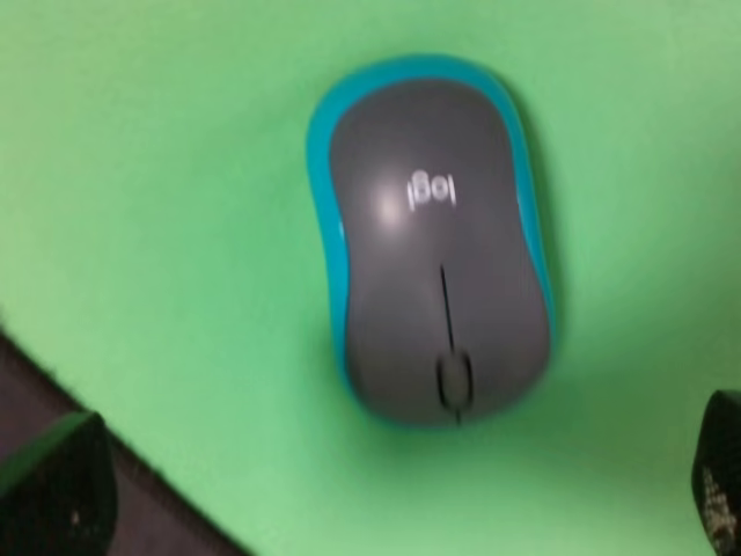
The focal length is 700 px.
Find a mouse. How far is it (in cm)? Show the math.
Position in the image: (441, 255)
Endpoints: (405, 56), (458, 425)
Apparent size = √((458 - 405)² + (425 - 56)²) = 373 px
Physical size ≈ 9.5 cm
Depth = focal length × physical size / apparent size = 700 × 9.5 / 373 = 17.8 cm
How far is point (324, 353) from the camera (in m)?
0.199
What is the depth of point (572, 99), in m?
0.193
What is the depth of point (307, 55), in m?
0.188
